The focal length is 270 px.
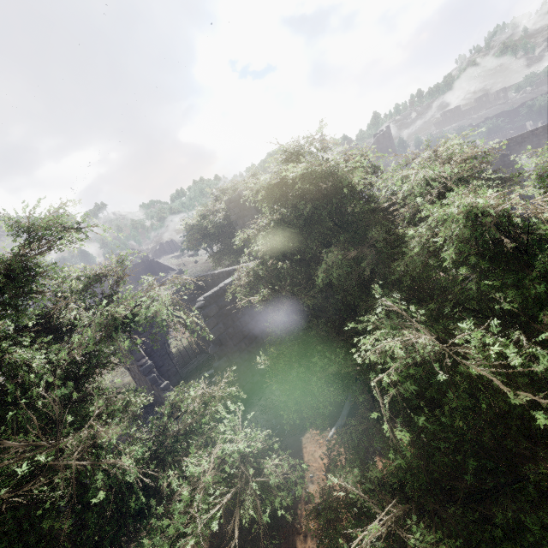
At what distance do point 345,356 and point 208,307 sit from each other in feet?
21.6

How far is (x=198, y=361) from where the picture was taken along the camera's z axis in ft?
52.8

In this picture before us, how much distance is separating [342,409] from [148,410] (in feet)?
30.8

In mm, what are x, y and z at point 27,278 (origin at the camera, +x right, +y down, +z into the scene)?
(-3731, 71, 4152)

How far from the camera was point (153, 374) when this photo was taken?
12164mm

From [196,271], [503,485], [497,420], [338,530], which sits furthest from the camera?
[196,271]

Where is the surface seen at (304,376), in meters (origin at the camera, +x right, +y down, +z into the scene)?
(0.55, 1.85, 4.95)

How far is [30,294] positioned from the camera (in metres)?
4.31

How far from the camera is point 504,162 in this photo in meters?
29.7

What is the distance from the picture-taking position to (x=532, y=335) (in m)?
2.34

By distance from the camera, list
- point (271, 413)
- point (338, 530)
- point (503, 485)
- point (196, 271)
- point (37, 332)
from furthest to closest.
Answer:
point (196, 271)
point (271, 413)
point (37, 332)
point (338, 530)
point (503, 485)

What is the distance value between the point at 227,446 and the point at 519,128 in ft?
323

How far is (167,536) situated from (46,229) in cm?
409

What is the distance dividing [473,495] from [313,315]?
5043 millimetres

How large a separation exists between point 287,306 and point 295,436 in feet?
18.7

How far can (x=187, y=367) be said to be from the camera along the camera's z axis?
15688 mm

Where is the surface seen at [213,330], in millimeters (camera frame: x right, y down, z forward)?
(-2343, 2176, 10633)

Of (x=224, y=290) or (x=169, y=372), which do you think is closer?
(x=224, y=290)

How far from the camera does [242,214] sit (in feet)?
63.5

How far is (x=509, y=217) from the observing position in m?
3.02

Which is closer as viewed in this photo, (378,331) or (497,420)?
(378,331)

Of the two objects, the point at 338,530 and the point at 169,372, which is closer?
the point at 338,530

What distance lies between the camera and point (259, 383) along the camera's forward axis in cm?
1207
